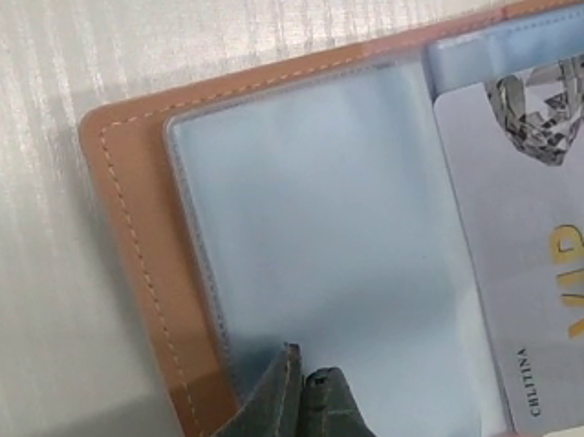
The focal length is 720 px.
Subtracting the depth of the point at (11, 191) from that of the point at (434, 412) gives 1.0 in.
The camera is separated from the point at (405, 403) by 6.2 in.
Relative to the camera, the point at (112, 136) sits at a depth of 5.5 in.
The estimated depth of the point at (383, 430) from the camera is 6.2 in.
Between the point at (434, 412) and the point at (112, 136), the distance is 3.6 in.
